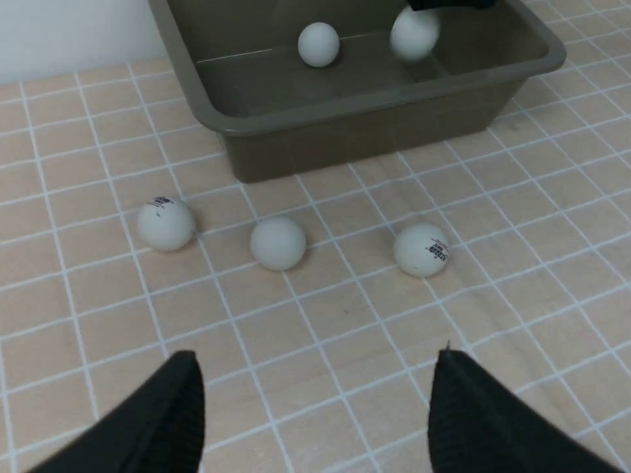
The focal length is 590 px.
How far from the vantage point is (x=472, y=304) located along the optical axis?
1.418 ft

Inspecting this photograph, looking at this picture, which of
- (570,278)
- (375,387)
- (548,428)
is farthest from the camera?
(570,278)

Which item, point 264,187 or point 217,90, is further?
point 217,90

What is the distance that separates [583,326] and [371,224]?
17.0 centimetres

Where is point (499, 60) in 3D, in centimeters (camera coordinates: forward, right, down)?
(53.6, 16.4, -15.7)

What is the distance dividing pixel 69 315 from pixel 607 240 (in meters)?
0.41

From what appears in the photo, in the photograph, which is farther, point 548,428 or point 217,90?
point 217,90

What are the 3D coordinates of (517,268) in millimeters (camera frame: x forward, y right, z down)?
(457, 155, 24)

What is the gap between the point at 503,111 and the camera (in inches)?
22.67

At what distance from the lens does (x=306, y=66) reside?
1.924ft

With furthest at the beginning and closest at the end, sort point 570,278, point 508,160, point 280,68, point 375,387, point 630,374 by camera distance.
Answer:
point 280,68 > point 508,160 > point 570,278 > point 630,374 > point 375,387

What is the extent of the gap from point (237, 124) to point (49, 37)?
0.810 ft

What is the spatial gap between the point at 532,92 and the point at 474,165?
0.436ft

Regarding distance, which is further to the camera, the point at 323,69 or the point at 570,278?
the point at 323,69

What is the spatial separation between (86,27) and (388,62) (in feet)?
0.94

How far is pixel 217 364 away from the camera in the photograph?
1.259ft

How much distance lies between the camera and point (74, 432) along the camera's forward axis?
0.35 m

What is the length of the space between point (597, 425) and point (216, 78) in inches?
16.71

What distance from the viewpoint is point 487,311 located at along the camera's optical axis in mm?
430

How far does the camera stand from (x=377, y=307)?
1.389 feet

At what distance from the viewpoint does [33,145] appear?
489 mm

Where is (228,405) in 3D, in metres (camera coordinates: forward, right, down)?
(0.367, -0.054, 0.105)

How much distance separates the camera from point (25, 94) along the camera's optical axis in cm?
52.6
